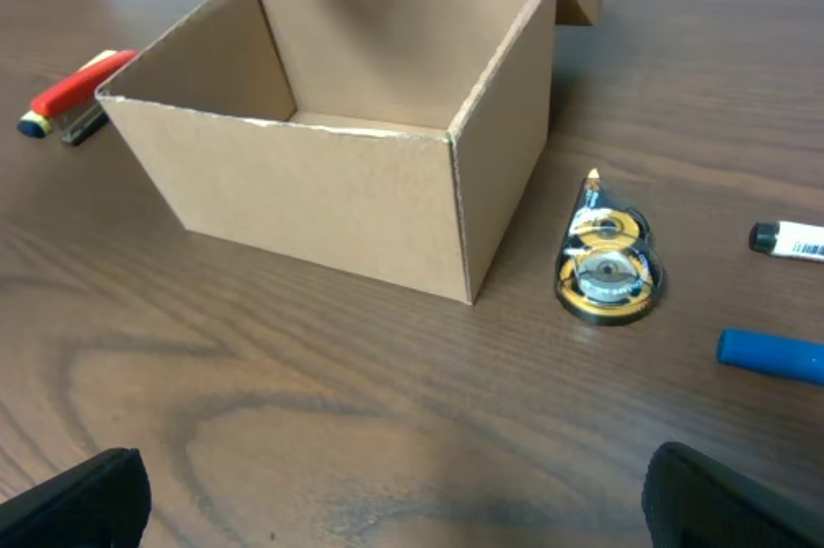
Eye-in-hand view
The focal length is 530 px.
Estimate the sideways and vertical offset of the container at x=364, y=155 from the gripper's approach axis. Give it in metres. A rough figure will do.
left by 0.01 m; up by 0.03 m

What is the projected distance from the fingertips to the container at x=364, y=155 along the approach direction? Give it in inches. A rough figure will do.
5 in

